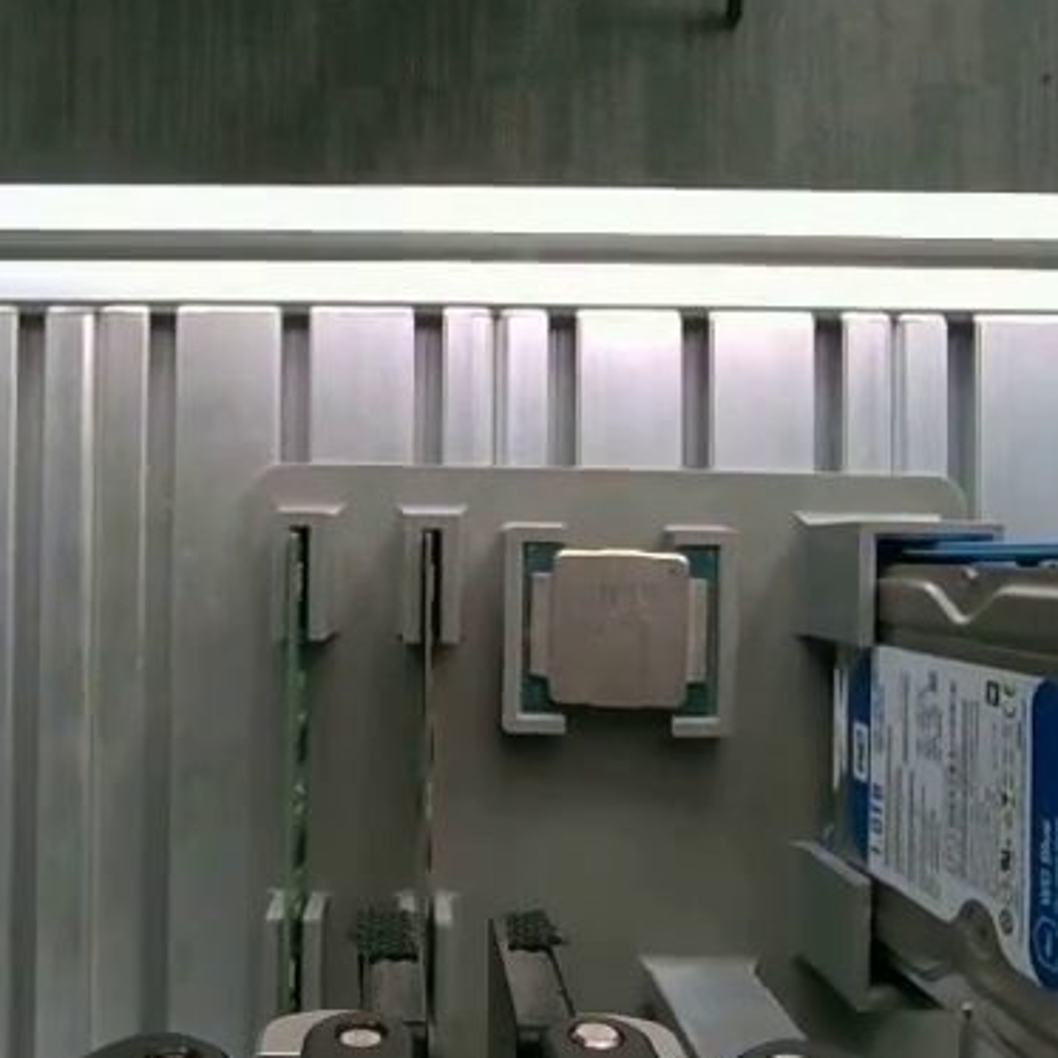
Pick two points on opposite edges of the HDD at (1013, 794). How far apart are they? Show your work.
Physical span ≈ 9.7 cm
Endpoints: (1011, 1050), (1015, 567)
Span in the image = sqrt((1015 - 1011)^2 + (1050 - 567)^2) = 483 px
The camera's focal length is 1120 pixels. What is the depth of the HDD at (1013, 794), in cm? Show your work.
Depth = focal length * physical span / span in the image = 1120 * 9.7 / 483 = 22.5 cm
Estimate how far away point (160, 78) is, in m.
1.178
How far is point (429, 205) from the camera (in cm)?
33.6
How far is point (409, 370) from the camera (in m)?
0.334
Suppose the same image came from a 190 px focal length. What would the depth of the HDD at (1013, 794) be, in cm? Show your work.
Depth = focal length * physical span / span in the image = 190 * 9.7 / 483 = 3.8 cm
